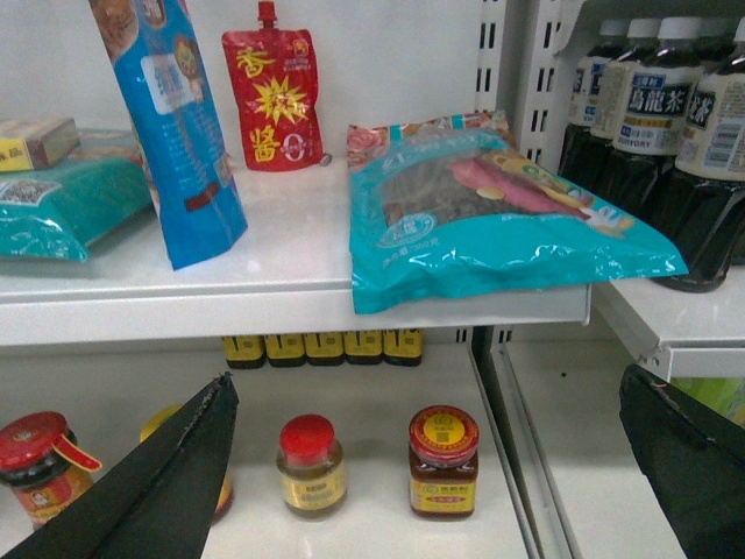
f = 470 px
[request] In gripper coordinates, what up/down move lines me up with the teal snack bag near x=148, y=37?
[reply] Move 59 millimetres up.
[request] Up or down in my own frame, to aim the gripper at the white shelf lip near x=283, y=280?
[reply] Shift down.
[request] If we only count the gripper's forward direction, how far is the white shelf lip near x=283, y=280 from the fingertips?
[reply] 209 millimetres forward.
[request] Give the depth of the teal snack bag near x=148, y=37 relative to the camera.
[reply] The depth is 291 millimetres.
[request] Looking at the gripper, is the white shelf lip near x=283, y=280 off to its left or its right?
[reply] Confirmed: left.
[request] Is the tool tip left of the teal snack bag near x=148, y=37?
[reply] No
